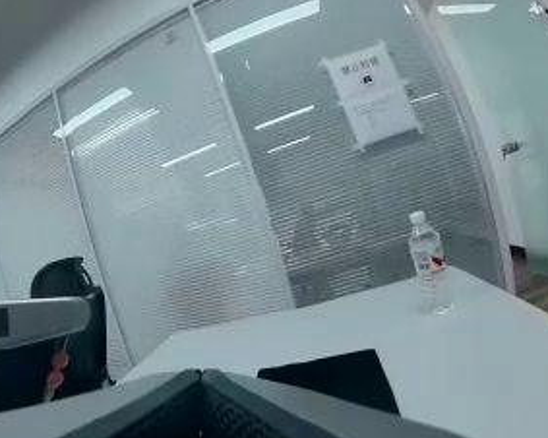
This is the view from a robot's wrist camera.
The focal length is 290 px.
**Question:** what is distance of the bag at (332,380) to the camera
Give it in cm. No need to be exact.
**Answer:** around 48 cm

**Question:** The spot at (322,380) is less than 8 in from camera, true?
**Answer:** nope

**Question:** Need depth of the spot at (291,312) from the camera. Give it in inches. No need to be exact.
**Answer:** around 37 in

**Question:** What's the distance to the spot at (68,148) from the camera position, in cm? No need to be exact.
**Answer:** around 160 cm

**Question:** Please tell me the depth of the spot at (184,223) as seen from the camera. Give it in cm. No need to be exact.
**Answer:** around 153 cm

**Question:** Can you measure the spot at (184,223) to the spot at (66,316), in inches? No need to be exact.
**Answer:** around 56 in

